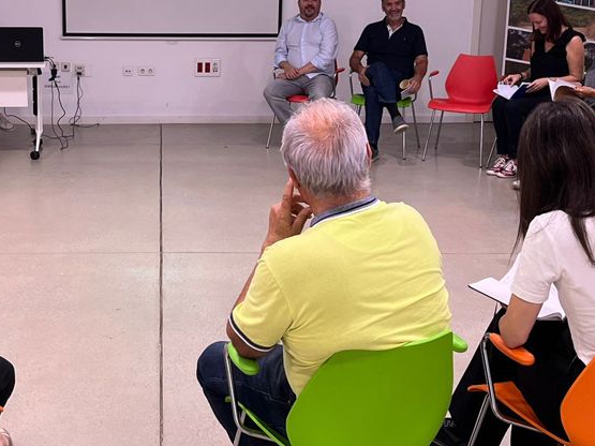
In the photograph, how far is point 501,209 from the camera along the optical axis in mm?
6115

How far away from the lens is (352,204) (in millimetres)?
2209

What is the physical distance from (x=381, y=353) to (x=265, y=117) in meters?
6.98

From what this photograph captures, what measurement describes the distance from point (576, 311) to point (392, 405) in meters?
0.54

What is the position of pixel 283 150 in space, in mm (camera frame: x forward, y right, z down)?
(2350, -36, -183)

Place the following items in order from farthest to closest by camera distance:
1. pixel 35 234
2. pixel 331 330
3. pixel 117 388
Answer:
pixel 35 234 → pixel 117 388 → pixel 331 330

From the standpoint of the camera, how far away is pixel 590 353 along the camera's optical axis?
2383mm

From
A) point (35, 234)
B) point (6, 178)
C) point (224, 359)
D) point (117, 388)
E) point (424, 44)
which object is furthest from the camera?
point (424, 44)

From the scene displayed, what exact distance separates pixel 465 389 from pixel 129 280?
2193 mm

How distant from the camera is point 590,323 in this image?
2.35 metres

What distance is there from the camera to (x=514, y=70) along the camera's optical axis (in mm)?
8801

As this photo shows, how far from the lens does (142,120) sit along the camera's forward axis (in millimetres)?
8725

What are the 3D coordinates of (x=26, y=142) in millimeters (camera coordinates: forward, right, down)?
(7762, -2325, -690)

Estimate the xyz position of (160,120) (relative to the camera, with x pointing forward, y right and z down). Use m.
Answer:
(8.76, -1.31, -0.98)

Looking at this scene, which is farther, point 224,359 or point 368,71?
point 368,71

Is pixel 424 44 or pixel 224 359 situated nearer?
pixel 224 359

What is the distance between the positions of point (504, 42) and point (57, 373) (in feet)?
21.2

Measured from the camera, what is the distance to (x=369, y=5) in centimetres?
876

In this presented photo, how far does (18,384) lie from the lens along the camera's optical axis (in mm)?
3434

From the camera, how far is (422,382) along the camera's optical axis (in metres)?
2.16

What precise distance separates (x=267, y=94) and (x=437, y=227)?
9.00ft

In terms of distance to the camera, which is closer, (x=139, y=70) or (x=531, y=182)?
(x=531, y=182)

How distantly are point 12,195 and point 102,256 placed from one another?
4.88ft
